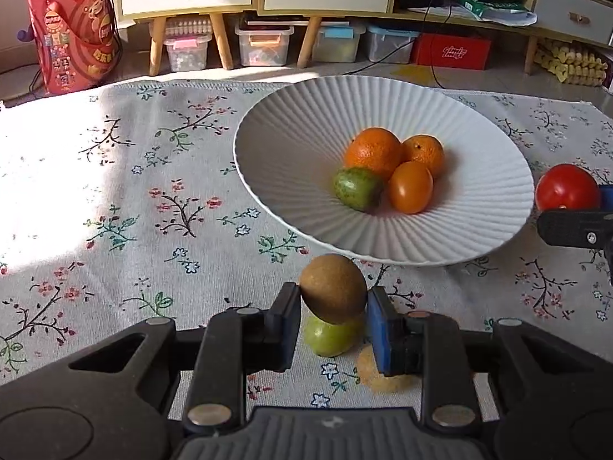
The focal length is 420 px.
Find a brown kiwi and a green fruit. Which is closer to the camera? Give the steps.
Brown kiwi: at (333, 288), depth ~ 14.6 cm
Green fruit: at (358, 188), depth ~ 26.2 cm
Compare the depths: 14.6 < 26.2
Closer to the camera: brown kiwi
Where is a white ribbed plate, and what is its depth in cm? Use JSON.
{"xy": [285, 130], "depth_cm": 30.3}
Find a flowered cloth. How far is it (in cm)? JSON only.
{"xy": [68, 208], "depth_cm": 25.0}
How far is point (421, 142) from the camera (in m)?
0.295
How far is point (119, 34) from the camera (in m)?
1.173
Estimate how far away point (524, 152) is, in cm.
38.5
